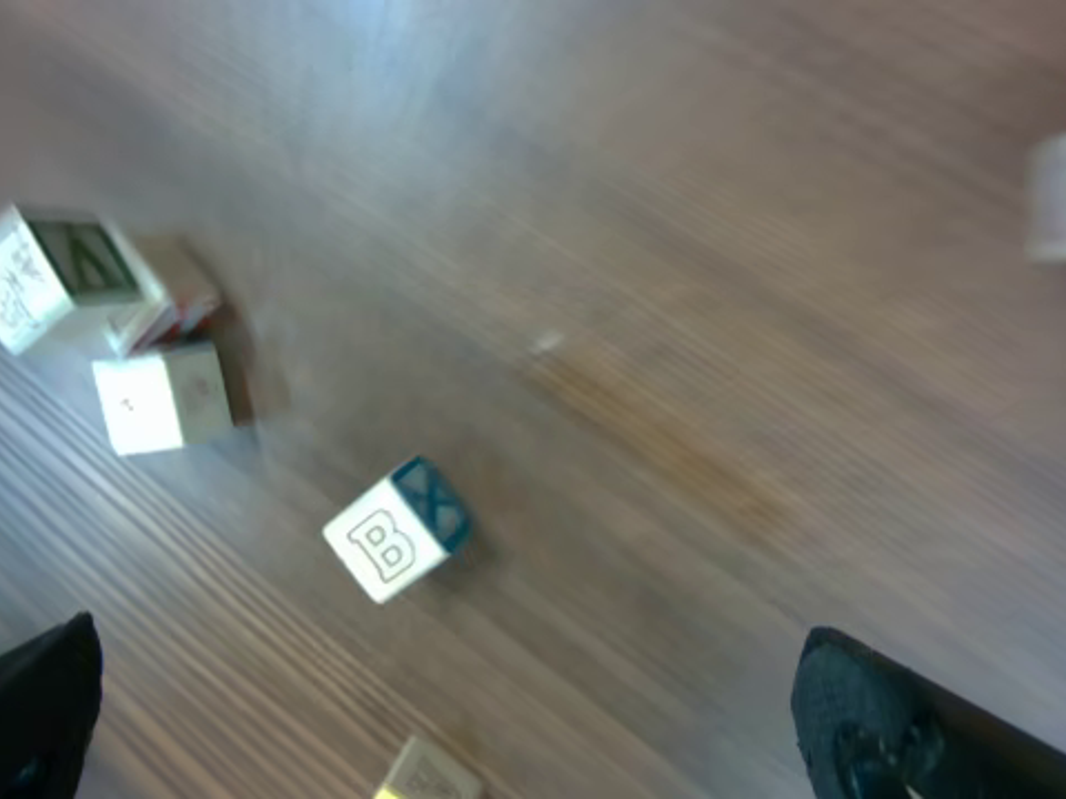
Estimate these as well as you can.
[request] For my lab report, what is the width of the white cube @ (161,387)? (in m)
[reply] 0.040 meters
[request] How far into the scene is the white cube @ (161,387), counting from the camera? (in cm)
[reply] 23.3 centimeters
